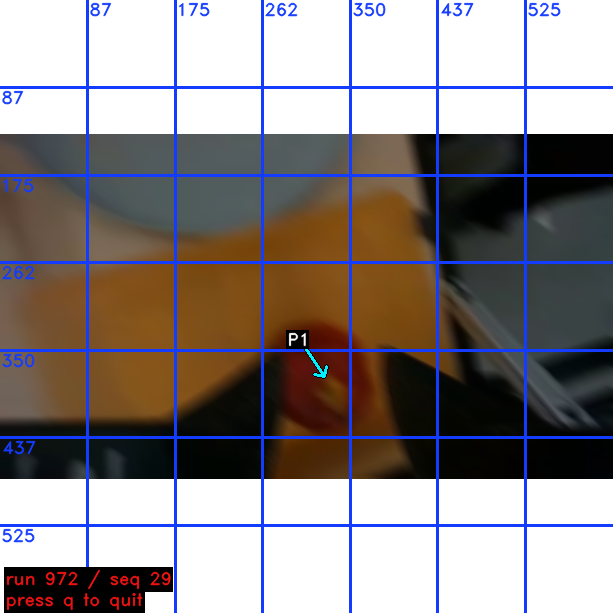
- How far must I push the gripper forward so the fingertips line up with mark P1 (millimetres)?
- Approx. 83 mm.
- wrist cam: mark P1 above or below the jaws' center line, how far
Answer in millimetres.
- 58 mm down.
